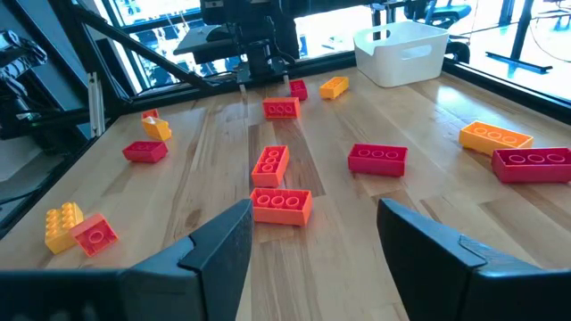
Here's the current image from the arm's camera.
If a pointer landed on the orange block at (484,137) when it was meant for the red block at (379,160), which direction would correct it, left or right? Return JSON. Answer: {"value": "left"}
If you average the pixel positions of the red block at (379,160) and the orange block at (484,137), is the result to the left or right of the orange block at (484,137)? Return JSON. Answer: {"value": "left"}
